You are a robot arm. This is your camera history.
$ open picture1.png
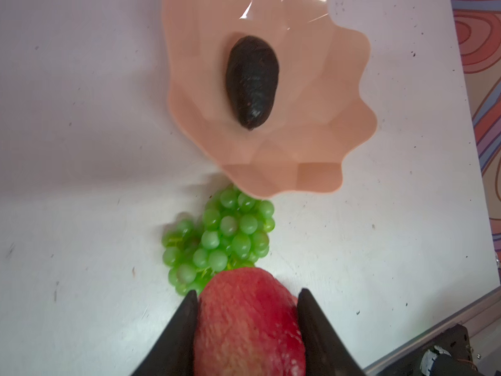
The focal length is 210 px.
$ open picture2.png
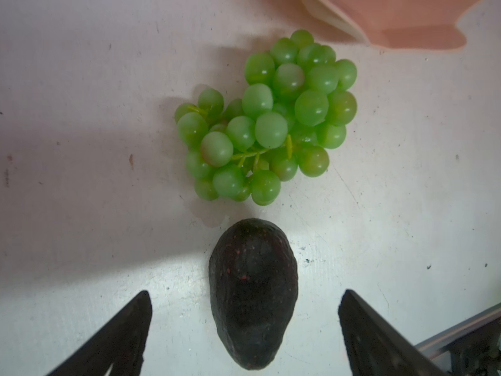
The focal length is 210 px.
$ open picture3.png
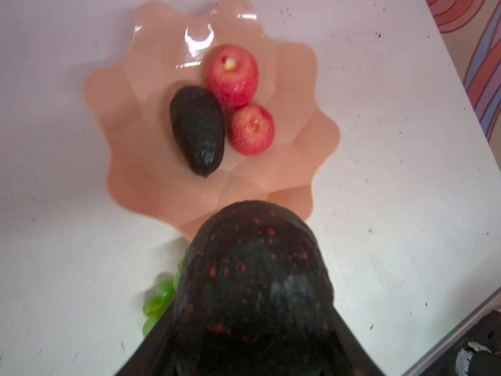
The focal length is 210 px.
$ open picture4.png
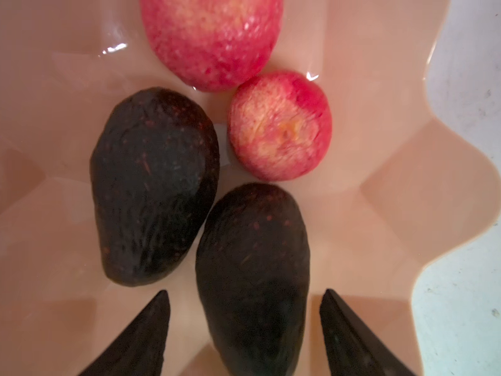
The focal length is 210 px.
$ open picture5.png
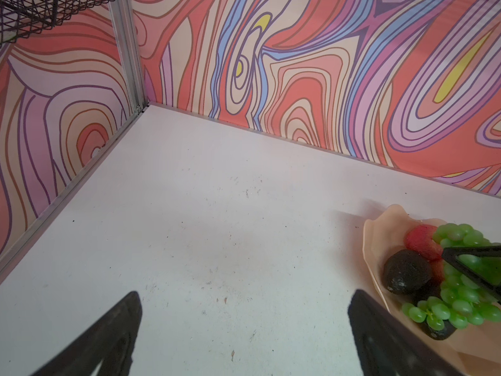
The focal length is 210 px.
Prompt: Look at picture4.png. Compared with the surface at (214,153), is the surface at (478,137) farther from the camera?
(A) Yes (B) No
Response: (A) Yes

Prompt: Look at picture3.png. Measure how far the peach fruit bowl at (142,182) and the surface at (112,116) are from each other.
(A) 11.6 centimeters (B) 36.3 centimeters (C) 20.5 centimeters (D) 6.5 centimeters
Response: (D) 6.5 centimeters

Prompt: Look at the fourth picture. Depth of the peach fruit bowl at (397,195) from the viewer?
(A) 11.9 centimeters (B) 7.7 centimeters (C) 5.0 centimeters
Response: (A) 11.9 centimeters

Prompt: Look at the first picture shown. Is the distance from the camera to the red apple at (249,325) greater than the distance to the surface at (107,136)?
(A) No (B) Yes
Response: (A) No

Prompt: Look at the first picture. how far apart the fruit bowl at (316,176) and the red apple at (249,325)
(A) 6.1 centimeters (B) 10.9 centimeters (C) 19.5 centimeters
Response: (C) 19.5 centimeters

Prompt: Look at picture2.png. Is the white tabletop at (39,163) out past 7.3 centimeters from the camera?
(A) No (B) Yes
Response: (B) Yes

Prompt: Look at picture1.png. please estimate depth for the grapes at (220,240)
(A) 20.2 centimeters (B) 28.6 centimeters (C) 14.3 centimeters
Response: (A) 20.2 centimeters

